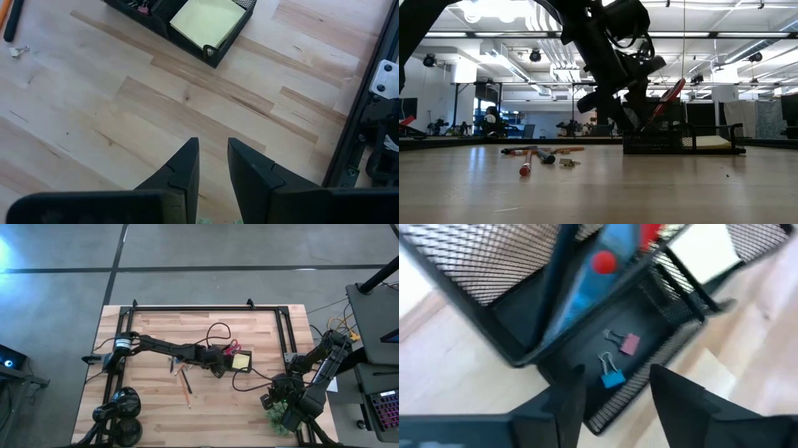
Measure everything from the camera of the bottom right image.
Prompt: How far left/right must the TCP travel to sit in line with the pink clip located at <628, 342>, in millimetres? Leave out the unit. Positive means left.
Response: -12

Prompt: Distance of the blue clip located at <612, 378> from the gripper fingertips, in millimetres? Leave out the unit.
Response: 43

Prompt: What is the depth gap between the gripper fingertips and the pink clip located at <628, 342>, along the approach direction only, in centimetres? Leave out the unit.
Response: 5.1

